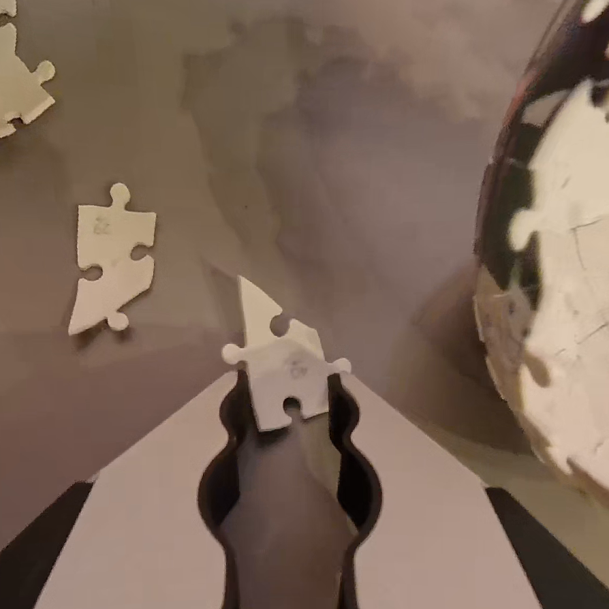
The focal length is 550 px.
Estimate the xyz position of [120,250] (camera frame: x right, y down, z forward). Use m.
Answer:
(-0.055, -0.013, 0.169)

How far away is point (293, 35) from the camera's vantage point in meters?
0.200

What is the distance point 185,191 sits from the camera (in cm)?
17.9

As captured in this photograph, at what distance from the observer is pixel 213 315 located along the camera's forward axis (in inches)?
6.40

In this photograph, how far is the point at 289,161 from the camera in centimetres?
18.2

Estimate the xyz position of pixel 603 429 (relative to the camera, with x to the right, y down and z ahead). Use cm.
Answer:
(7.6, 3.3, 13.7)

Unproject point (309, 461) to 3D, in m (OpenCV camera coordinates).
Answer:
(0.001, 0.044, 0.146)

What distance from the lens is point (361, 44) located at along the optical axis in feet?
0.650

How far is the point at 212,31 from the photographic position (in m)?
0.201

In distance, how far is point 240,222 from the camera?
0.174 meters

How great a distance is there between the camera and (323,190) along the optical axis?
17.8cm

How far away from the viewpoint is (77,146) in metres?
0.185
